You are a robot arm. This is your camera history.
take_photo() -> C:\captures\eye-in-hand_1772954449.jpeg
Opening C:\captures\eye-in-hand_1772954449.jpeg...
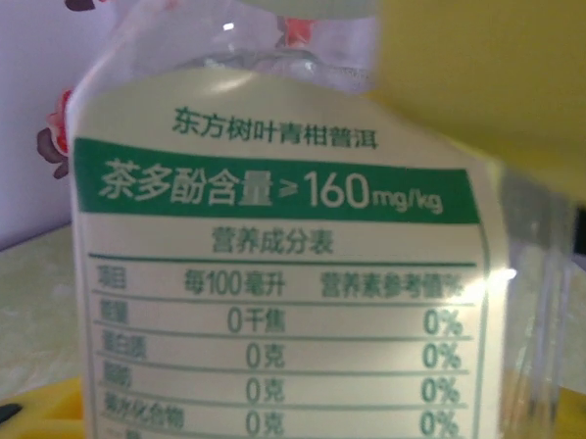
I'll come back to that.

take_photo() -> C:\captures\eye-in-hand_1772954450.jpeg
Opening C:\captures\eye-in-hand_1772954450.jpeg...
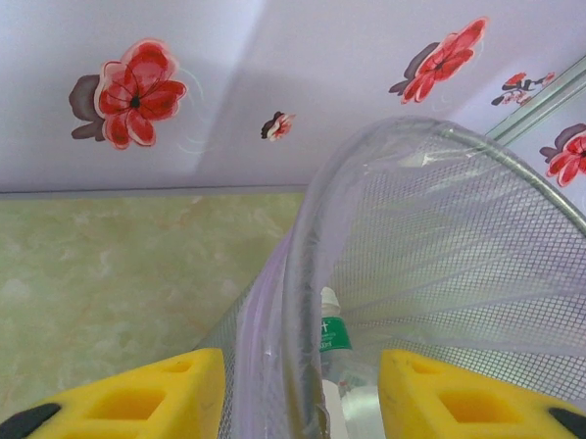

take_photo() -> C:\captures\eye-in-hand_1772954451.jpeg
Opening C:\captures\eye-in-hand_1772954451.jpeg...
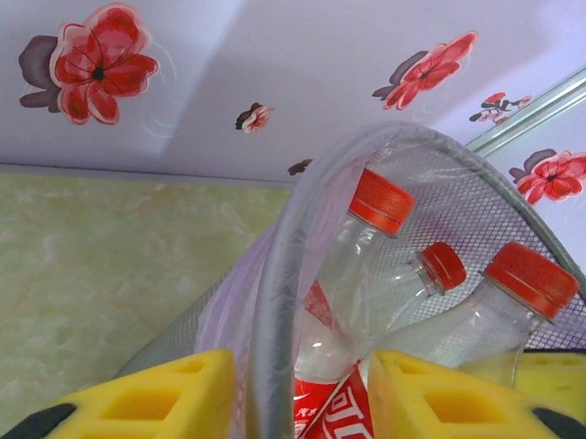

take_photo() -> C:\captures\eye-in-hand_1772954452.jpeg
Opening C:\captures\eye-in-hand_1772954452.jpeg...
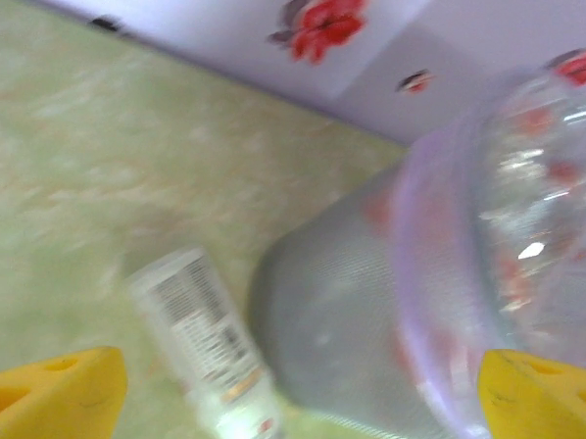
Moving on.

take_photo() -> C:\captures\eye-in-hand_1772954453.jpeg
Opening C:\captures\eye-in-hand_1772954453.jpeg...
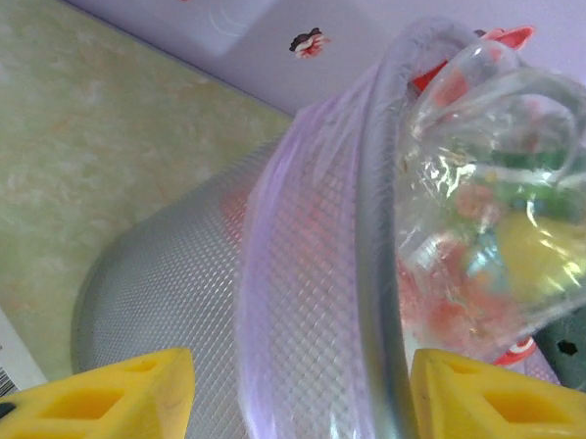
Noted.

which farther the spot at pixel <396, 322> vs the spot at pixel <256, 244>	the spot at pixel <256, 244>
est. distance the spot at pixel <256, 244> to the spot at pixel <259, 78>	39 centimetres
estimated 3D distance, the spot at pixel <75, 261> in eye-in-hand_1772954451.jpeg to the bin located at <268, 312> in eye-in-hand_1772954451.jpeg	30 centimetres
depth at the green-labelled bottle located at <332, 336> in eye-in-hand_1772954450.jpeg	30 centimetres
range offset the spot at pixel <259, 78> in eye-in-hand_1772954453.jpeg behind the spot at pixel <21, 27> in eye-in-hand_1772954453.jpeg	17 centimetres
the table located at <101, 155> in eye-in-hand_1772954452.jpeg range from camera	36 centimetres
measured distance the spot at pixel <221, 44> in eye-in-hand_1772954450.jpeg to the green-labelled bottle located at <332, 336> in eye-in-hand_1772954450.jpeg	25 centimetres
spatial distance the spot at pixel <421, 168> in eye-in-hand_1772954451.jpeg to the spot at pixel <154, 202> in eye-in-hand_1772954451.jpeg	29 centimetres
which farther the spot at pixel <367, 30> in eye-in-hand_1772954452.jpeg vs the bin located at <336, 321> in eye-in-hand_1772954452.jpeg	the spot at pixel <367, 30> in eye-in-hand_1772954452.jpeg
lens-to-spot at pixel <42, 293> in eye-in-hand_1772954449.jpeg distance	44 centimetres
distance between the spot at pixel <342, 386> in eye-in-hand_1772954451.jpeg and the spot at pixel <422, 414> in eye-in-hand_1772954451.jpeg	10 centimetres
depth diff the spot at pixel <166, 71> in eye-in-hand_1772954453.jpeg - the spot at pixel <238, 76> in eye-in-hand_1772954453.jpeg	-7 centimetres
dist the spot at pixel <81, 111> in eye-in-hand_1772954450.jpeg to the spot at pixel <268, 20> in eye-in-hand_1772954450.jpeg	17 centimetres
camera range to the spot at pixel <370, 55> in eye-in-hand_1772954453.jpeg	44 centimetres
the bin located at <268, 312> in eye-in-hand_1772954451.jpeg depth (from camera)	8 centimetres
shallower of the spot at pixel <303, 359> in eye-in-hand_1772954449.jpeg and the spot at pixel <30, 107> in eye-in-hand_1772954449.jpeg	the spot at pixel <303, 359> in eye-in-hand_1772954449.jpeg
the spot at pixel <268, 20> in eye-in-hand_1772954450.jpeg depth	31 centimetres
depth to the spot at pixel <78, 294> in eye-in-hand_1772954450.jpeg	33 centimetres
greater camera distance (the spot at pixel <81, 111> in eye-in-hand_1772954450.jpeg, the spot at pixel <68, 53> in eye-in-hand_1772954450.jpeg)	the spot at pixel <81, 111> in eye-in-hand_1772954450.jpeg
